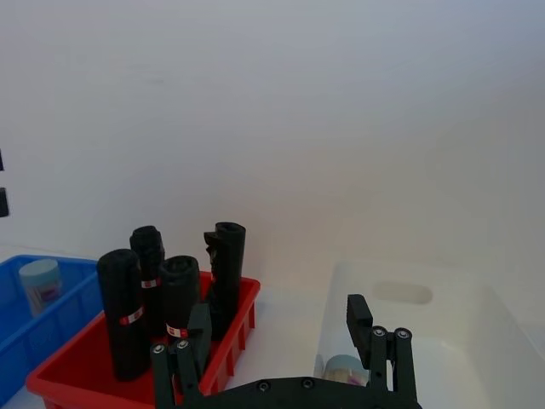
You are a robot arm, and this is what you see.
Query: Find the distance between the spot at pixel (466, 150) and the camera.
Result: It's 45 cm away.
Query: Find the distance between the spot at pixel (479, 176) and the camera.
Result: It's 46 cm away.
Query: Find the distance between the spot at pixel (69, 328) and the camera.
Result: It's 46 cm away.
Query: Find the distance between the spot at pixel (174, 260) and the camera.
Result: It's 37 cm away.
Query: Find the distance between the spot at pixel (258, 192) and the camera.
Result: It's 56 cm away.
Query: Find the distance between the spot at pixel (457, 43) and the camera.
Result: It's 42 cm away.
